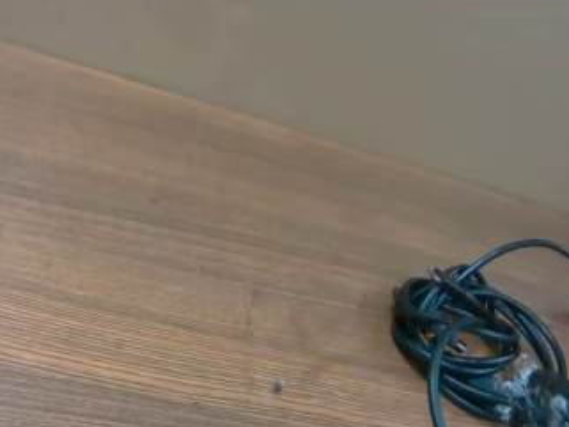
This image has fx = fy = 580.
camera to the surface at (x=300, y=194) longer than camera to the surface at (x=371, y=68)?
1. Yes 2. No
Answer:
2
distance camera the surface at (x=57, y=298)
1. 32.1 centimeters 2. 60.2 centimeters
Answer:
1
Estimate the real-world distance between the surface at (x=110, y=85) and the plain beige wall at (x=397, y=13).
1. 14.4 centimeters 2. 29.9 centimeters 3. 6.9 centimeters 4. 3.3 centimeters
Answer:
2
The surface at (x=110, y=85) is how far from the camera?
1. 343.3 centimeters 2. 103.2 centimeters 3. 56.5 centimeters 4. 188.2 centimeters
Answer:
3
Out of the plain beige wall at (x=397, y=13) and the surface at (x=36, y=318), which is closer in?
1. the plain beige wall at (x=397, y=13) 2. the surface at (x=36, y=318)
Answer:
2
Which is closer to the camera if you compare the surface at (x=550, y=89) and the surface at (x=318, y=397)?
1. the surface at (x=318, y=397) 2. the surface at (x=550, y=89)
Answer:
1
